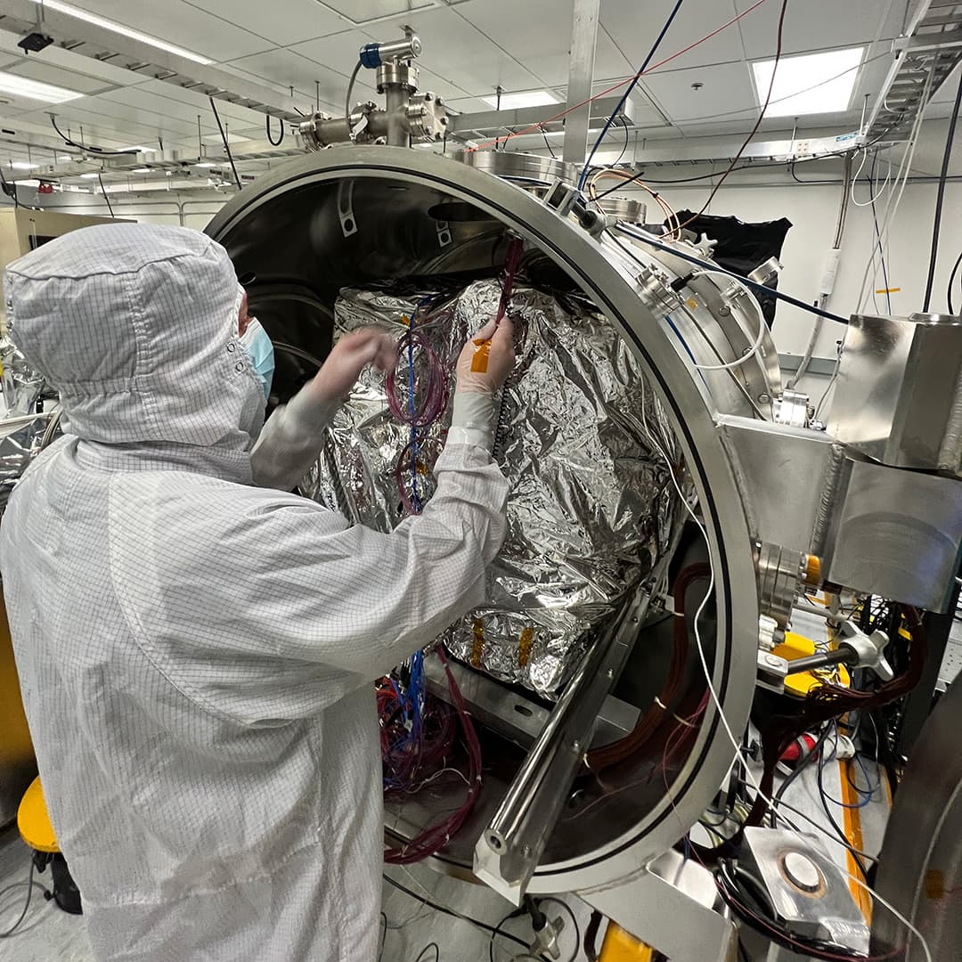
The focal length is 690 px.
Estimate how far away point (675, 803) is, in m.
0.874
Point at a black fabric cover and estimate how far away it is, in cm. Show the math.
Location: (742, 245)
Endpoints: (680, 211), (778, 281)
Apparent size = sqrt((778 - 680)^2 + (281 - 211)^2) = 120 px
Actual size ≈ 47.0 cm
Depth = focal length * actual size / apparent size = 690 * 47.0 / 120 = 270.2 cm
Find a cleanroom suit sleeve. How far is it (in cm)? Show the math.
Location: (298, 586)
Endpoints: (128, 615), (497, 549)
Apparent size = sqrt((497 - 128)^2 + (615 - 549)^2) = 375 px
Actual size ≈ 43.4 cm
Depth = focal length * actual size / apparent size = 690 * 43.4 / 375 = 79.9 cm
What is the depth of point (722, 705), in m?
0.827
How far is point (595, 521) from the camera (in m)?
1.074
